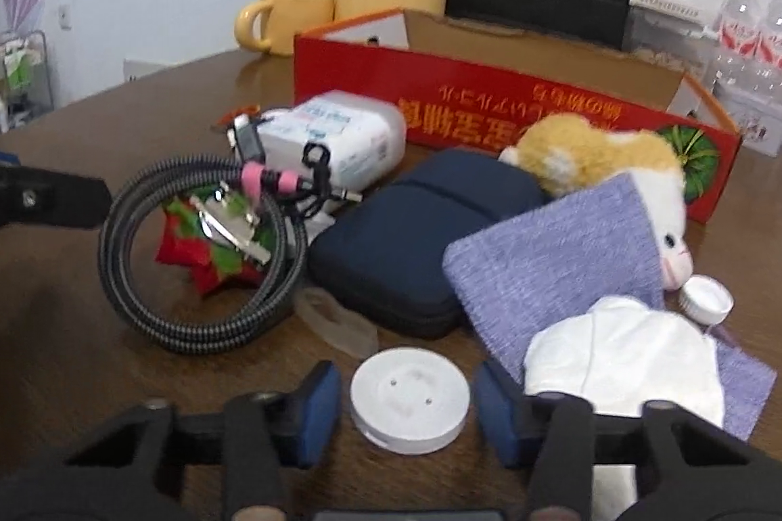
depth check: the mug at pixel (285, 13) vs the small white cap at pixel (408, 396), which is farther The mug.
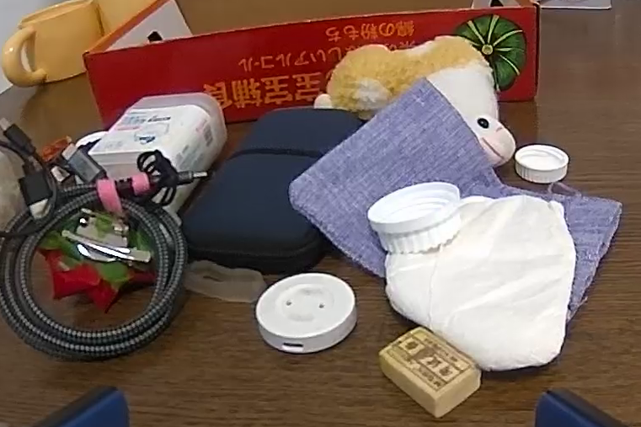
depth check: the red cardboard box at pixel (254, 45) vs the small tan block at pixel (432, 371), which is farther The red cardboard box.
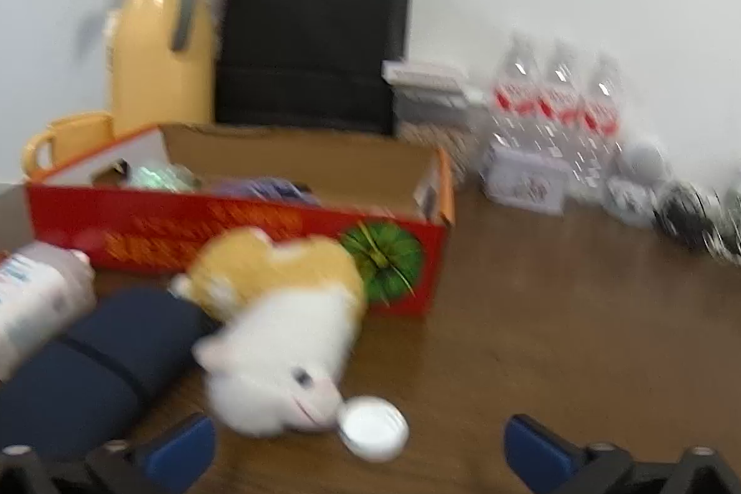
depth check: the white bottle cap at pixel (372, 425) vs the box at pixel (386, 197), which is farther The box.
